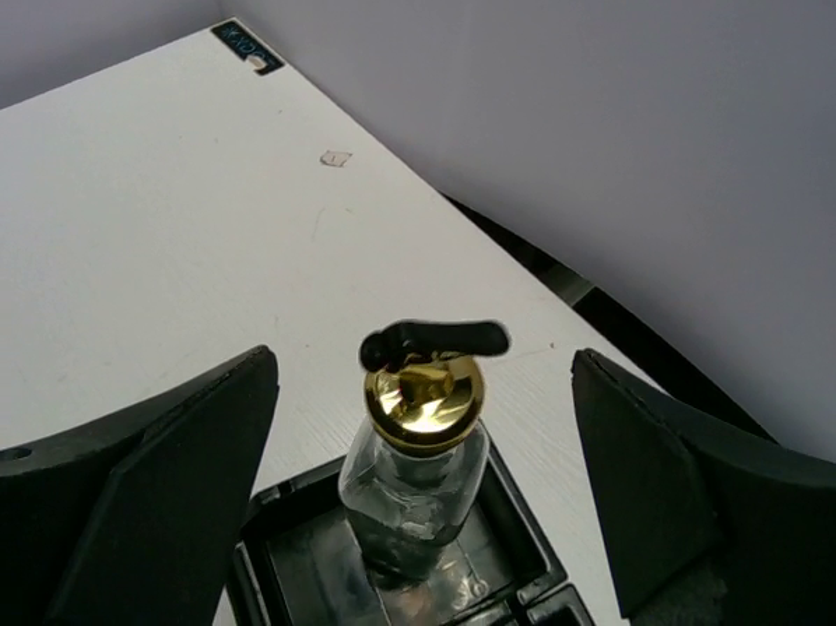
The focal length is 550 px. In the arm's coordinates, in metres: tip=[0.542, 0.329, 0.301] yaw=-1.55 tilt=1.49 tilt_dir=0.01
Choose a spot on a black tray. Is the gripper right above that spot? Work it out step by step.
Black tray: at (299, 573)
Where the gripper would land: (424, 359)
Gap right in the image ≈ -0.064 m
Gap up in the image ≈ -0.019 m
Image right, in the arm's axes = (cos(yaw), sin(yaw)) = (cos(-1.55), sin(-1.55)) = (0.021, -1.000)
Image up, in the arm's axes = (-sin(yaw), cos(yaw)) = (1.000, 0.021)
Move = gap right × image right + gap up × image up = -0.064 × (0.021, -1.000) + (-0.019) × (1.000, 0.021) = (-0.020, 0.064) m
Target = tip + move = (0.542, 0.329) + (-0.020, 0.064) = (0.522, 0.393) m
Length of the move = √((-0.020)² + 0.064²) = 0.067 m
Lined up (within 0.02 m)? 0.067 ≥ 0.02, so no
